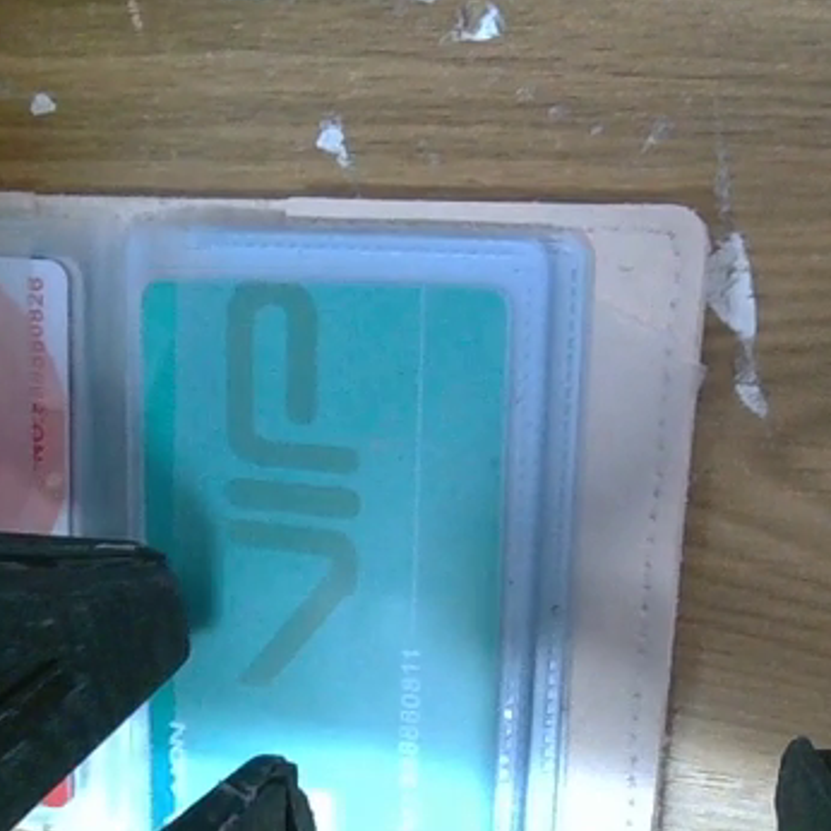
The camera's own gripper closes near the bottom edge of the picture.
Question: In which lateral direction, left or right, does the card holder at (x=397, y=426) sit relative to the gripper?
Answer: Left.

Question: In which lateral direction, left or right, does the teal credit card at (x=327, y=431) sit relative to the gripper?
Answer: Left.

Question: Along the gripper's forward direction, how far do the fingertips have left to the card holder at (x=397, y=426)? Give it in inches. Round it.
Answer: 2 inches.

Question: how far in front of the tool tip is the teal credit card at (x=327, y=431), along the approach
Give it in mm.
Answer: 51 millimeters.

